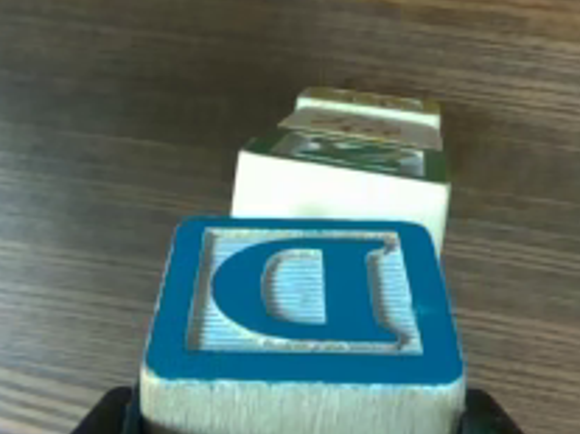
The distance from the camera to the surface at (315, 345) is 8.9 centimetres.
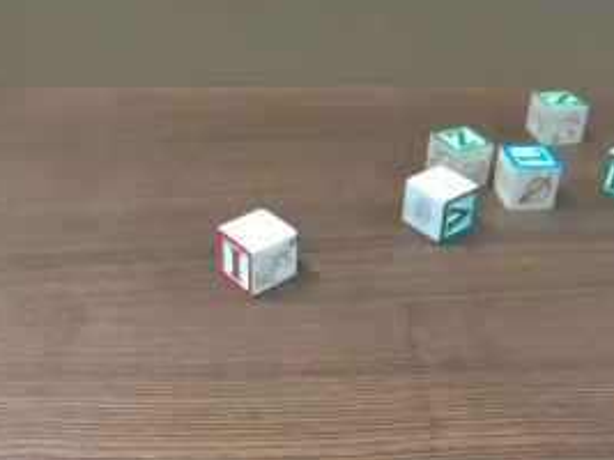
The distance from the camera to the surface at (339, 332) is 37.0 centimetres.
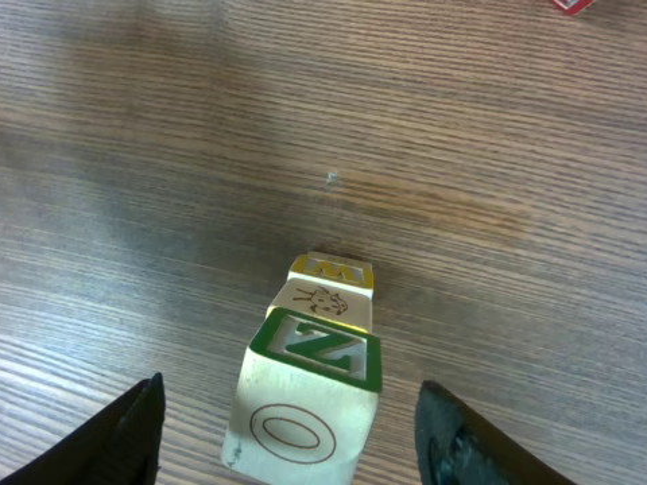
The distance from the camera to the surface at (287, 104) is 19.9 centimetres.
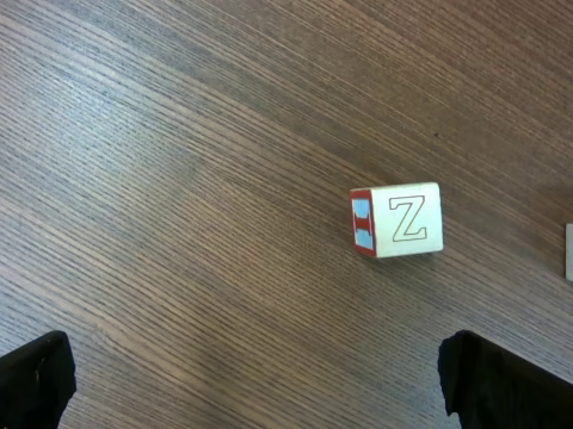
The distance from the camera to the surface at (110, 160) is 17.7 centimetres.
